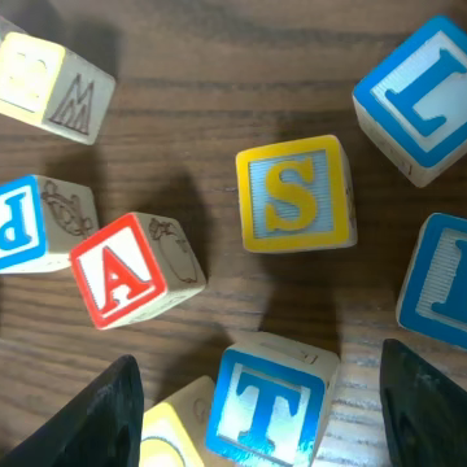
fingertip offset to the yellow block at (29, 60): left: 8 centimetres, then up: 6 centimetres, then forward: 9 centimetres
